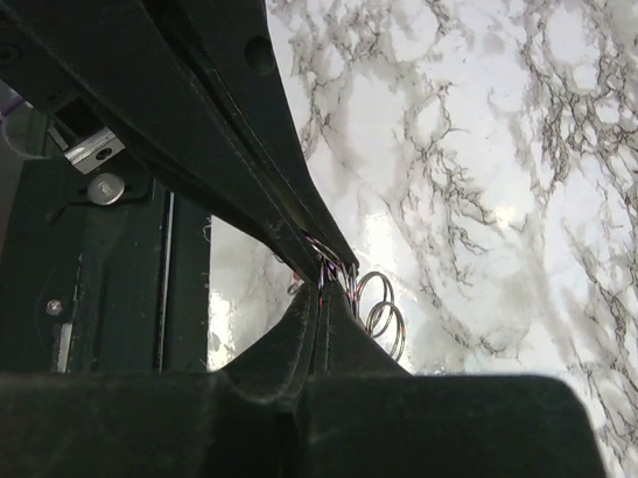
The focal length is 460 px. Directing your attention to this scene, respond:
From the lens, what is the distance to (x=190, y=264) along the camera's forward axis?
36.6 centimetres

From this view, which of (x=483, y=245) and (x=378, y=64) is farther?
(x=378, y=64)

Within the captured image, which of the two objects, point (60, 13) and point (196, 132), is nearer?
point (60, 13)

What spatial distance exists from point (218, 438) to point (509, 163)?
396 millimetres

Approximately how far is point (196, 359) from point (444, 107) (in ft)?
0.988

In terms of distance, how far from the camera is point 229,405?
42mm

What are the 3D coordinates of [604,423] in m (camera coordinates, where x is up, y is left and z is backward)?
(-0.127, -0.196, -0.302)

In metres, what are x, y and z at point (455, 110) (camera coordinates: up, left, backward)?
(0.118, -0.125, -0.411)

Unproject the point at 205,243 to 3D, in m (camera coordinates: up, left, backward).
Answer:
(-0.003, 0.090, -0.372)

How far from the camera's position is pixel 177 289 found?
359 mm

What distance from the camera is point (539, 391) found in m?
0.033

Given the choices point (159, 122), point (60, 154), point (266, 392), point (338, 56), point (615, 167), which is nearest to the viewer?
point (266, 392)

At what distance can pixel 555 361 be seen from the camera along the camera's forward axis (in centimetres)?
32.0

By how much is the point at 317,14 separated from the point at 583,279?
355 mm

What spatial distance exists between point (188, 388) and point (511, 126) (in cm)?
42.5

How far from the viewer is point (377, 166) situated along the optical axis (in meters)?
0.391

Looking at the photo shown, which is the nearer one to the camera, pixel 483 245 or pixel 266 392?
pixel 266 392

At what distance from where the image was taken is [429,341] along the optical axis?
33.0 centimetres

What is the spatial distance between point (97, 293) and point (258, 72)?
0.297 metres

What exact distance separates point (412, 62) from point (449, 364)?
28.4 centimetres

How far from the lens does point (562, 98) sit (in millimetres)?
412

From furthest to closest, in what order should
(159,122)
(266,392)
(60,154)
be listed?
1. (60,154)
2. (159,122)
3. (266,392)

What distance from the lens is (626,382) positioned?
312 millimetres
